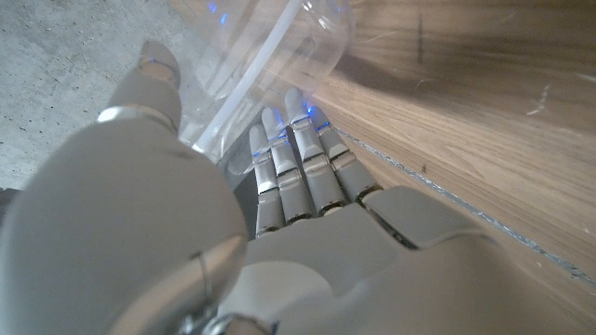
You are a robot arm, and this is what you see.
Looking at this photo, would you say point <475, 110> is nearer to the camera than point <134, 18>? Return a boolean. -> true
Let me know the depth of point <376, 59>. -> 6 in
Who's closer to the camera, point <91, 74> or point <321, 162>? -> point <321, 162>
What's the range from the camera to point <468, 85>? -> 5 in
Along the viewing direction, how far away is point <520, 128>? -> 4 in
